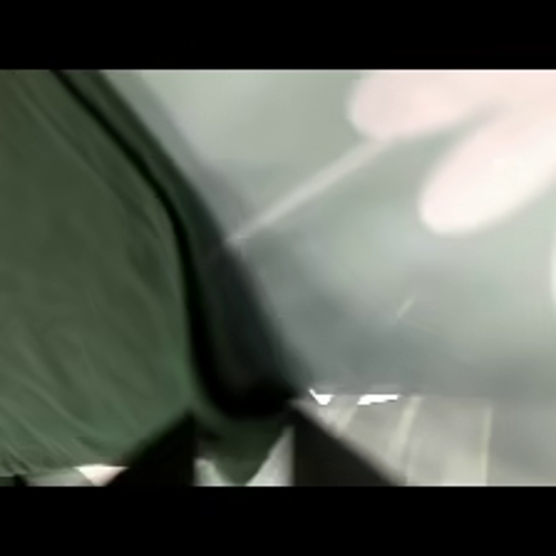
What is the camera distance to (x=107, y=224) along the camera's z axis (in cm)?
19.5

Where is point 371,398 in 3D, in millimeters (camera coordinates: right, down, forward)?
(38, 26, 166)

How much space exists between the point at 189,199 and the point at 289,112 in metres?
0.049

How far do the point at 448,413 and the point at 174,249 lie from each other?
0.094 meters

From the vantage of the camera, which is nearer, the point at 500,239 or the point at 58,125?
the point at 500,239

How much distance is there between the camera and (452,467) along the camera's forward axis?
6.46 inches

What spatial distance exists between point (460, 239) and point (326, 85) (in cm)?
4.2

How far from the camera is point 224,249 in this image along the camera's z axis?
16.9 centimetres

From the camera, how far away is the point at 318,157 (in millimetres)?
126

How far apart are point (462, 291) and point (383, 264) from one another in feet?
0.061

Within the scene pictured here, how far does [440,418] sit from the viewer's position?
0.155 m

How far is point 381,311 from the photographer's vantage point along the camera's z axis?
0.143 metres

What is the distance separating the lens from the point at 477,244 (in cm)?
11.7

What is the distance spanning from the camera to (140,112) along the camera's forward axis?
155 millimetres

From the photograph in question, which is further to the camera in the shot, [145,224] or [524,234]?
[145,224]

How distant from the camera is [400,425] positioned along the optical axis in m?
0.166

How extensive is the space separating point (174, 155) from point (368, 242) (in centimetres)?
6.1

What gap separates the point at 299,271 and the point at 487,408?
0.059 m

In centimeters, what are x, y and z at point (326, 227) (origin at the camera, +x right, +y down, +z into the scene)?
(2.0, -2.0, 13.6)

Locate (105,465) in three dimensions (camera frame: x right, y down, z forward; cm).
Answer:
(-6.8, 7.8, 28.4)
